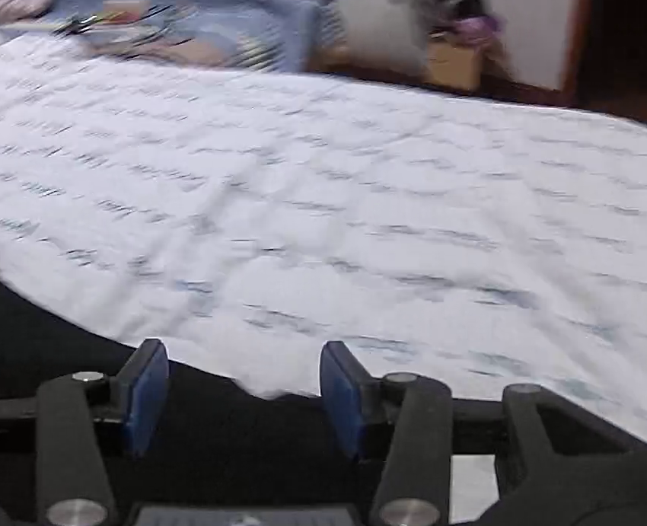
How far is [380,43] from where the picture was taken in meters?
2.07

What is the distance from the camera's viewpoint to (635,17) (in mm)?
3094

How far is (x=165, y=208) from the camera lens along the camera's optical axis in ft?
1.36

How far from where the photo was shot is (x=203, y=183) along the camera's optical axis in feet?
1.50

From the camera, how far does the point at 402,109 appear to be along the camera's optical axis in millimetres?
642

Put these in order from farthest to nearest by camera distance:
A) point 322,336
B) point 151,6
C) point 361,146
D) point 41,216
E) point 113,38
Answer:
point 151,6 > point 113,38 > point 361,146 > point 41,216 > point 322,336

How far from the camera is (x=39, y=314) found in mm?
273

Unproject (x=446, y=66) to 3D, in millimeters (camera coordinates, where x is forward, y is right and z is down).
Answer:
(2249, 532, -809)

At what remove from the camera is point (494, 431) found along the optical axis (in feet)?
0.29

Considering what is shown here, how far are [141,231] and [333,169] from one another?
7.32 inches

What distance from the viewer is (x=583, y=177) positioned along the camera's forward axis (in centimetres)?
50.6

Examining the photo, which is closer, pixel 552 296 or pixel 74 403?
pixel 74 403

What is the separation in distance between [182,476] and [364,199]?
0.30 m

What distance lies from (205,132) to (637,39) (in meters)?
3.70

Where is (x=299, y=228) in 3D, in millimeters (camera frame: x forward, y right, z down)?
(409, -17, -25)

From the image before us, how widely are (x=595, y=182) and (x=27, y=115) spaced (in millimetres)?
616

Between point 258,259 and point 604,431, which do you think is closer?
point 604,431

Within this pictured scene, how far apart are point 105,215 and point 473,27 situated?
219.2 centimetres

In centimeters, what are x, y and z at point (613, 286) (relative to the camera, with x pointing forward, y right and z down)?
(35.4, 20.0, 1.9)

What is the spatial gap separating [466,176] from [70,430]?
46.6 centimetres

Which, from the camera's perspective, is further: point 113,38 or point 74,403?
point 113,38

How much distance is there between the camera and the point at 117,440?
8.9 cm

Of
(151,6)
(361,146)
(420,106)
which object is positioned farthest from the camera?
(151,6)
